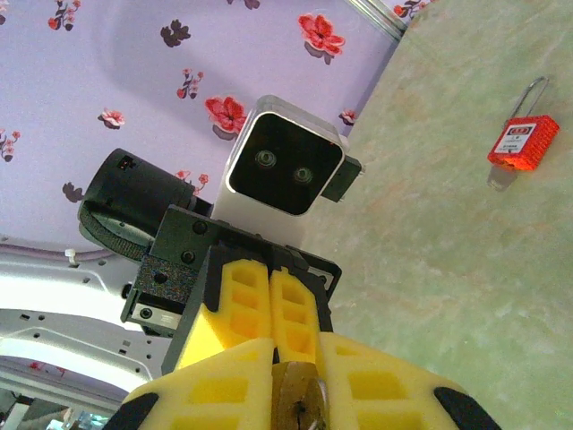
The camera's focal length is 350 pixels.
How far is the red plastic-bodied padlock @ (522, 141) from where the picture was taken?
Around 30.5 cm

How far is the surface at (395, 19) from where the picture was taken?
Around 79.0 cm

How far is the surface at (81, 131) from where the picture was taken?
Around 66.7 cm

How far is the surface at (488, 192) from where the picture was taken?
Around 33.8 cm

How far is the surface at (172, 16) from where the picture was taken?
Around 68.6 cm

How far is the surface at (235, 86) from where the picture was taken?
Around 73.8 cm

